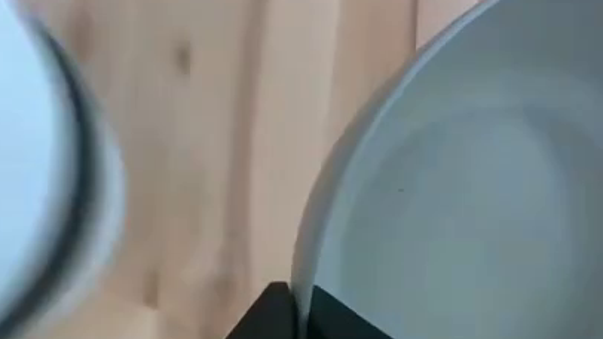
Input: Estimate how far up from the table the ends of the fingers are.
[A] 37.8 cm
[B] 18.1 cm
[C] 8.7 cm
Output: B
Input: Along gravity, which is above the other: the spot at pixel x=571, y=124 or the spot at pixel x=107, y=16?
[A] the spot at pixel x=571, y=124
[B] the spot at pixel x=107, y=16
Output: A
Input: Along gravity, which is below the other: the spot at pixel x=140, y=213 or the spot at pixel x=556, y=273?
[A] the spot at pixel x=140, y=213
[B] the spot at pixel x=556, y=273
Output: A
